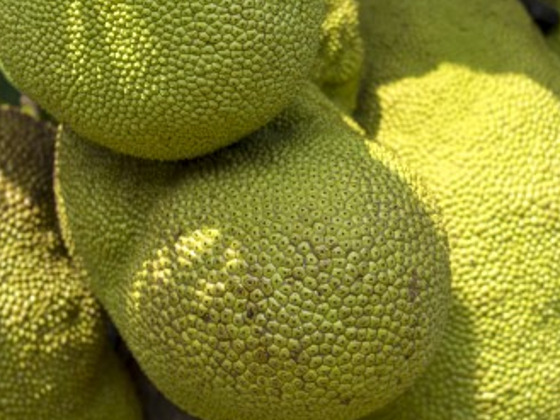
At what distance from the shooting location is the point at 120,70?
2.76 ft

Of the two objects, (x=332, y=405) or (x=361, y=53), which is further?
(x=361, y=53)

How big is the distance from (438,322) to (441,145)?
0.79ft

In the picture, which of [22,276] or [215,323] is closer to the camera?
[215,323]

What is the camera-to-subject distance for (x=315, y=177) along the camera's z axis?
34.6 inches

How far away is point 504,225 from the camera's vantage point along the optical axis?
105cm

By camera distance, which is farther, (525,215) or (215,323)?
(525,215)

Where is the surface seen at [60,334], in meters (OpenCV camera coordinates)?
(-0.19, 0.11, 1.05)

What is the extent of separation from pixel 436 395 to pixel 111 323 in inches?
11.8

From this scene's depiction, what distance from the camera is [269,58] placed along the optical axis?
0.85 metres

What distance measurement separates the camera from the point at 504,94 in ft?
3.68

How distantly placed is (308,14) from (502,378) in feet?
1.20

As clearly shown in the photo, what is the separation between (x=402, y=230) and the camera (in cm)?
87

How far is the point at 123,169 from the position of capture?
0.96 m

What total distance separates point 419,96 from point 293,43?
30 centimetres

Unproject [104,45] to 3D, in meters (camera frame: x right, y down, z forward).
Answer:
(-0.12, -0.11, 0.84)

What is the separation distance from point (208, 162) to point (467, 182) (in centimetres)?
26

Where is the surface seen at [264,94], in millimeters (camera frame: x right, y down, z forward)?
(-11, -83, 863)

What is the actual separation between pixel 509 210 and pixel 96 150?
36 centimetres

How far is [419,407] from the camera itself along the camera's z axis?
1.04 m

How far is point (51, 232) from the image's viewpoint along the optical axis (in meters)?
1.08
